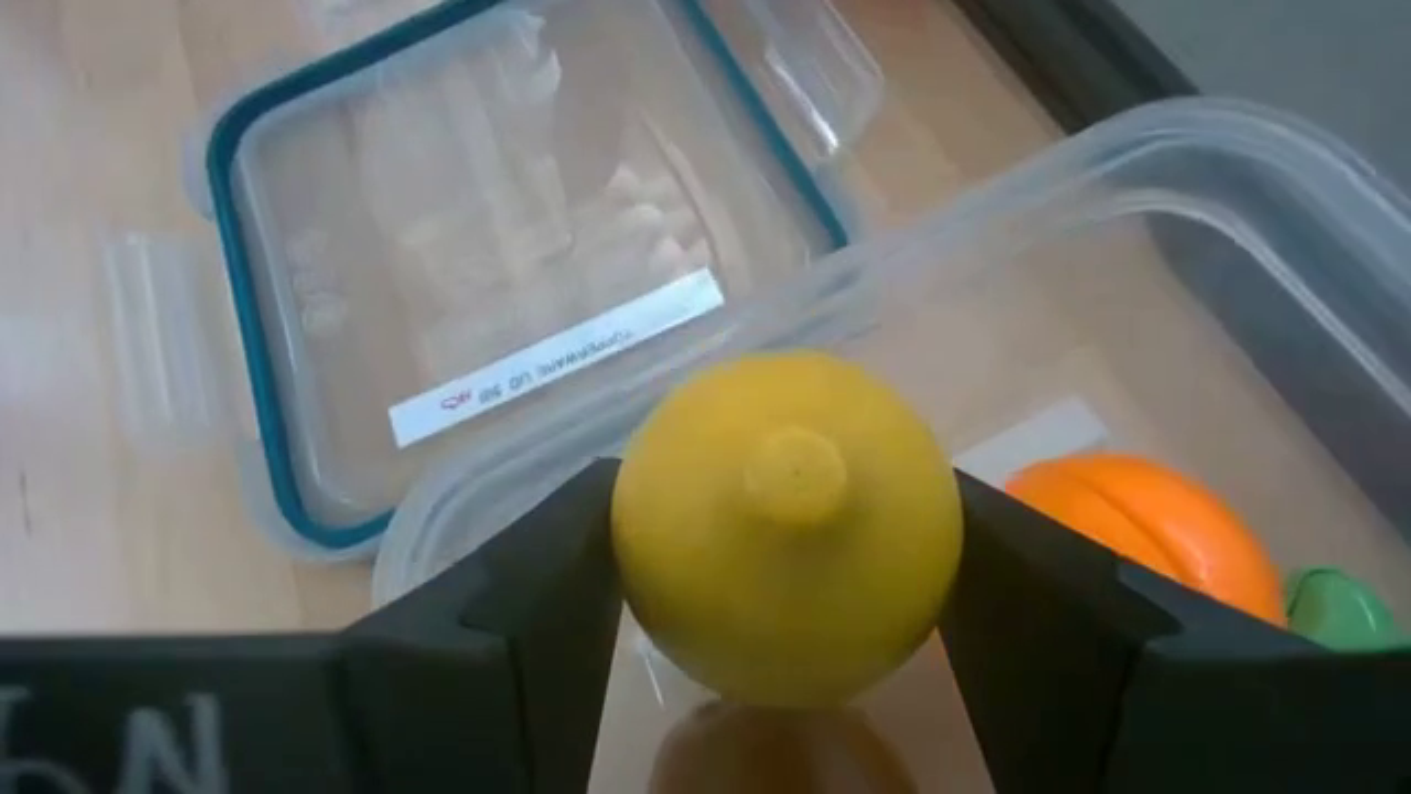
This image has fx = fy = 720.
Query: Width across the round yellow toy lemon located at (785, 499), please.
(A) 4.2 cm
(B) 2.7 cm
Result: (A)
